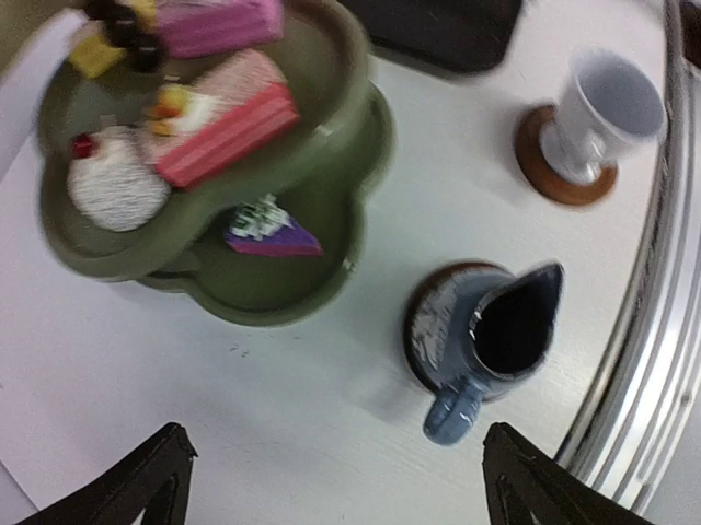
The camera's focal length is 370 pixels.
To get the tool pointing straight at the brown saucer located at (x=552, y=186), which way do I go and by how much (centimeters)?
right by 18.3 and up by 2.1

How far must you still advance to be level with the brown saucer located at (x=552, y=186) (centimeters)? Digits only.
21.9

